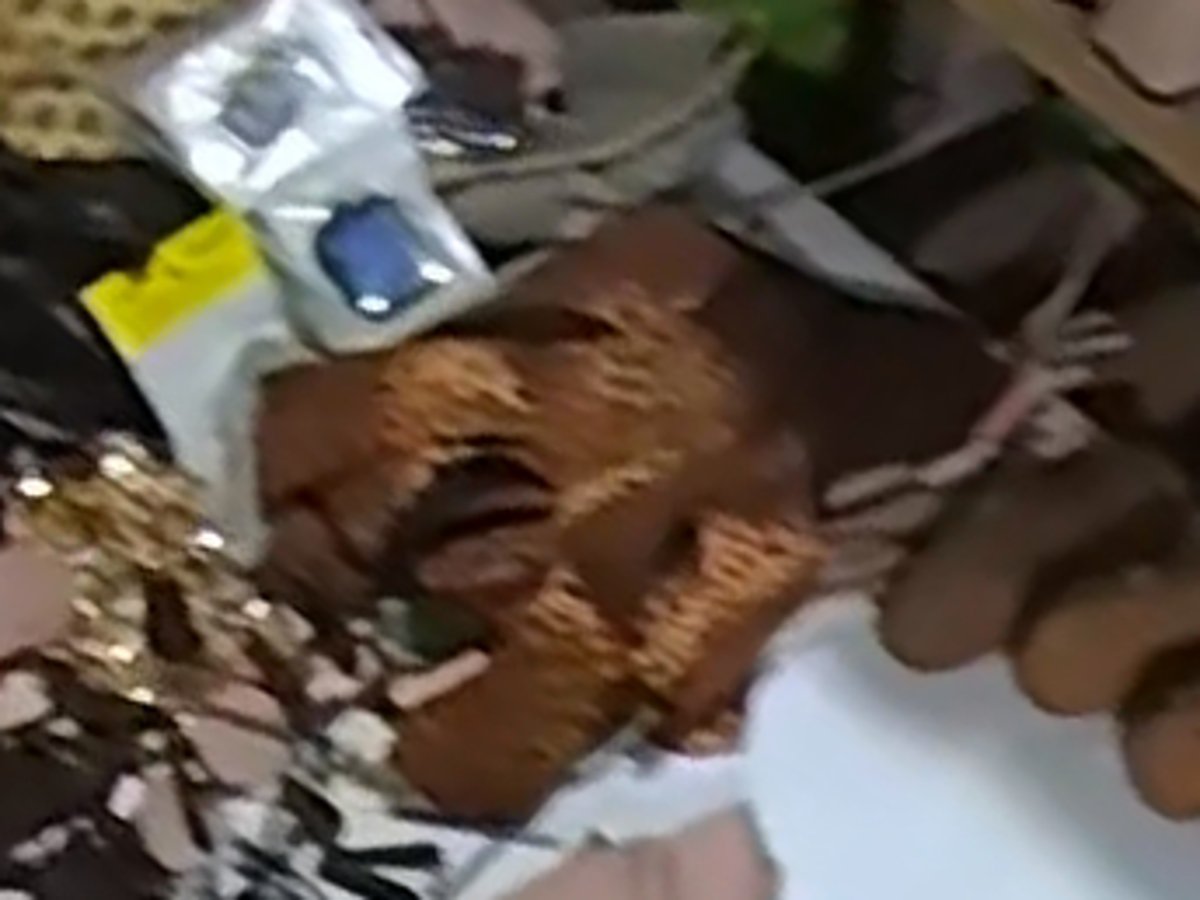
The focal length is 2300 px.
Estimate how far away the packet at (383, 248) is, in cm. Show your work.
Opposite edges: (316, 159), (417, 333)
Actual span ≈ 8.0 cm
Span in the image = √((417 - 316)² + (333 - 159)²) = 201 px
Distance from the camera = focal length · actual span / span in the image = 2300 · 8.0 / 201 = 91.5 cm
